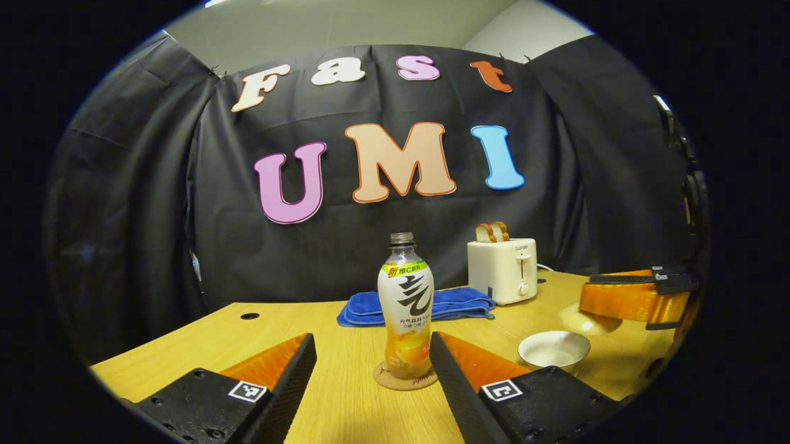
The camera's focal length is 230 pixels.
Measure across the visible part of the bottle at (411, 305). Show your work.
Actual size ≈ 5.1 cm
Edges: (381, 305), (432, 305)
Size in the image = 432 − 381 = 51 px
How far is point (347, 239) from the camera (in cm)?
70.3
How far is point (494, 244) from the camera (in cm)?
45.1
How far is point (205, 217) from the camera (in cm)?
61.7
